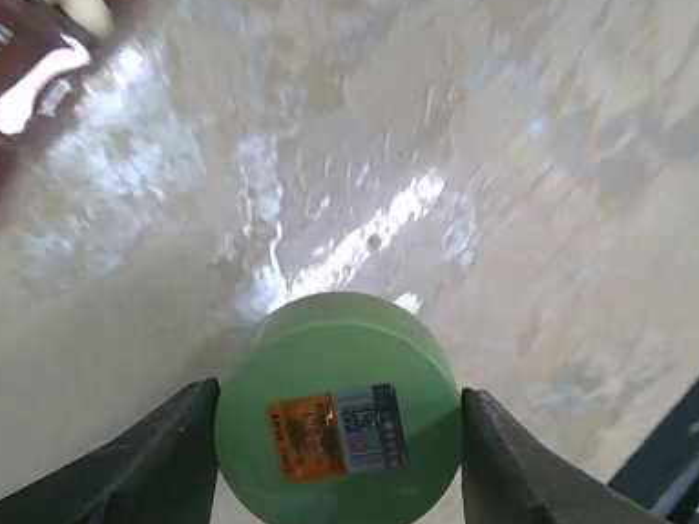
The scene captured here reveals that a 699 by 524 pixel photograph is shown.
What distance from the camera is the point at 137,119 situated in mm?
193

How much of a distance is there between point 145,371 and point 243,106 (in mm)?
79

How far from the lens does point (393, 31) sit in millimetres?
220

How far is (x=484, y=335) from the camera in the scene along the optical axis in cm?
23.7

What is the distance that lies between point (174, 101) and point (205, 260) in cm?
4.4

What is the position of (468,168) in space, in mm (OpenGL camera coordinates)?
(39, 30, -232)

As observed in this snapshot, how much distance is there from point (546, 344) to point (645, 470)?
72 mm

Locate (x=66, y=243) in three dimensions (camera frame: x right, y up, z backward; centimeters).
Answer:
(-7.4, 0.5, -18.8)

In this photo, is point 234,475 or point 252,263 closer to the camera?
point 234,475

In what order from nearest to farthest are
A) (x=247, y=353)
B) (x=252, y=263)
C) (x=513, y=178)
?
(x=247, y=353) → (x=252, y=263) → (x=513, y=178)

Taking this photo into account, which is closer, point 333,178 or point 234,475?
point 234,475

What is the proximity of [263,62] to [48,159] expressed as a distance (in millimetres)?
64

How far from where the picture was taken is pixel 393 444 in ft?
0.447

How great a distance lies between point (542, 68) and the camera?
0.790ft

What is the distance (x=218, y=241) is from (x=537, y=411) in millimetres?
126

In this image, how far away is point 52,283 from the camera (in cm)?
18.7

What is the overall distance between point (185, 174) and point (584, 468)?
0.175m

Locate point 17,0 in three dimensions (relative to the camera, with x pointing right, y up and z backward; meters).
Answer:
(-0.074, 0.058, -0.162)

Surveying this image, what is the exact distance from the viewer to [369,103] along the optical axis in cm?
21.8

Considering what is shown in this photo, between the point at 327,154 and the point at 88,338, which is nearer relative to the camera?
the point at 88,338

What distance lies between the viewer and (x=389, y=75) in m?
0.220

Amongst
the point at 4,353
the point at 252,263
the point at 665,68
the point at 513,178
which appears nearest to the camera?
the point at 4,353

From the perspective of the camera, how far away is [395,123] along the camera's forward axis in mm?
221
